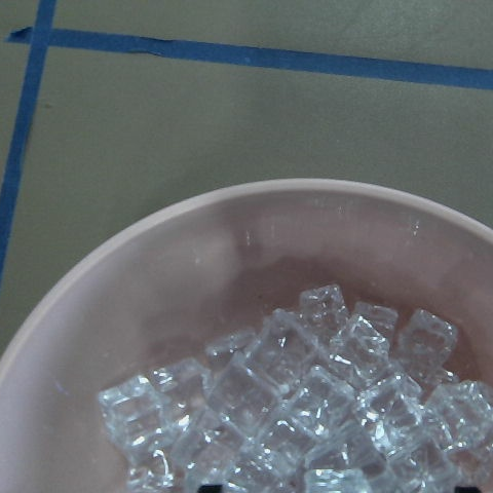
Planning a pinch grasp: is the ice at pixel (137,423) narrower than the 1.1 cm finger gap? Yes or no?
no

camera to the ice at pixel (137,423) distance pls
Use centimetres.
19.1

